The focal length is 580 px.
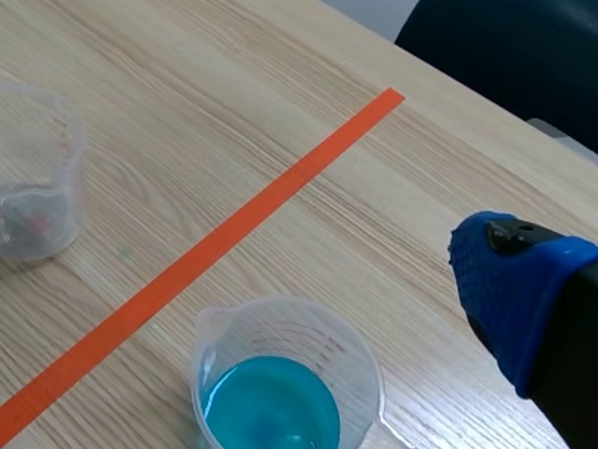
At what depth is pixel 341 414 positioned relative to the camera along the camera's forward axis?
1.083ft

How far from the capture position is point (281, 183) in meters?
0.461

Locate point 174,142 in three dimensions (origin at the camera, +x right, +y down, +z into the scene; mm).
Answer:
(-101, -67, 468)

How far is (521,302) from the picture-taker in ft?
0.307

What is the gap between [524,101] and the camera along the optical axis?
2.006 ft

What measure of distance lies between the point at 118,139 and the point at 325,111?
0.599ft

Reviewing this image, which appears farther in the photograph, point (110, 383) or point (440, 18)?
point (440, 18)

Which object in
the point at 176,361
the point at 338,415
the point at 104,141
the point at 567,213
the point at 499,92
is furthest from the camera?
the point at 499,92

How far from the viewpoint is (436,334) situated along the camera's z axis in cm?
40.7

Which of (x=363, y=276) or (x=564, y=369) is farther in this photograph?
(x=363, y=276)

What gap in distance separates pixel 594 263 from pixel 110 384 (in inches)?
12.43

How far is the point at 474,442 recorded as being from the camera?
0.366 meters

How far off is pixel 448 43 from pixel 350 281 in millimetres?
335

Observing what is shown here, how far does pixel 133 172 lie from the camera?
1.450 feet

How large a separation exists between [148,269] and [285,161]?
149 millimetres

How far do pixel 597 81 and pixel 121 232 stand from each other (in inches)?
18.56

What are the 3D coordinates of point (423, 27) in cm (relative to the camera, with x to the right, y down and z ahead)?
(13.4, -21.4, 63.1)

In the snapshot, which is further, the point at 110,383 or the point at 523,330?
the point at 110,383

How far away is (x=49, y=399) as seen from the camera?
33.1 cm

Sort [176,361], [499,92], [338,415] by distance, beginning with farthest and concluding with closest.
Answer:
[499,92] > [176,361] > [338,415]

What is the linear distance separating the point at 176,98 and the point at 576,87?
15.43 inches

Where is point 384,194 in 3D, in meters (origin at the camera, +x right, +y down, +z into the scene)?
(0.069, -0.025, 0.475)

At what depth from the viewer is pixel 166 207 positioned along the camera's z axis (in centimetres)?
42.7
